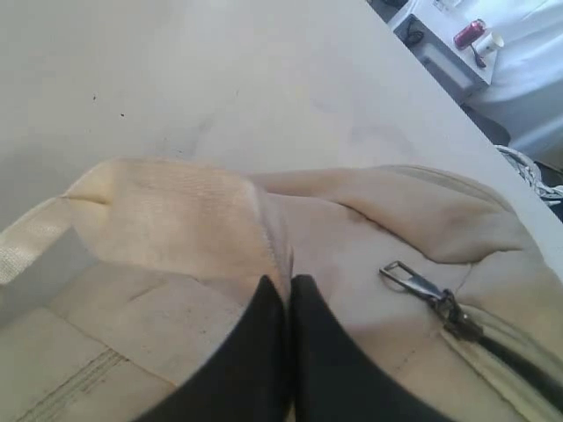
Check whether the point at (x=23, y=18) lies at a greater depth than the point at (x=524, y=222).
No
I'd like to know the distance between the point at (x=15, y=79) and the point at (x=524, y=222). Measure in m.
0.55 m
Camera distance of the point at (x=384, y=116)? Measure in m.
0.49 m
